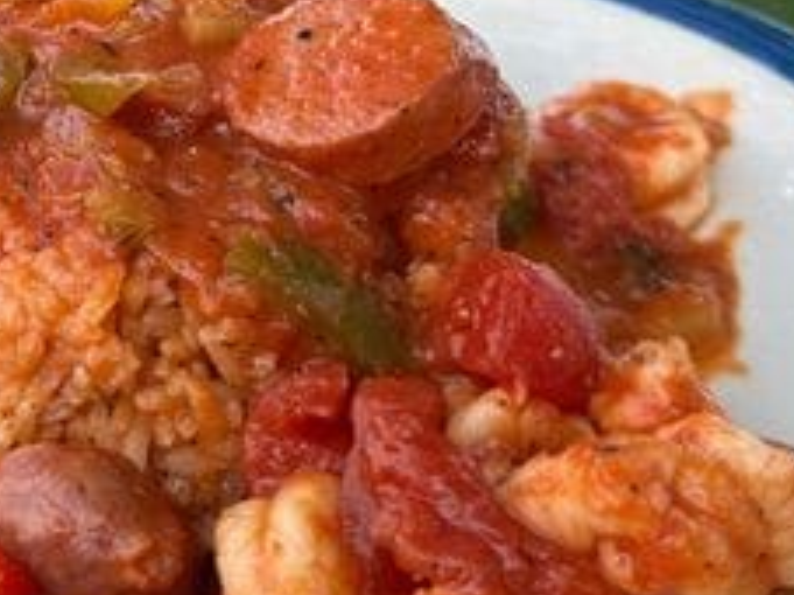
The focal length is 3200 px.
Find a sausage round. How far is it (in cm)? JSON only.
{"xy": [358, 82], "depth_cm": 45.7}
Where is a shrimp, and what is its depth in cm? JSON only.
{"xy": [687, 516], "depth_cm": 40.4}
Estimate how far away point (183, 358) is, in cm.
45.5
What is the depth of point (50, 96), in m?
0.465
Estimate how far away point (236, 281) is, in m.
0.452
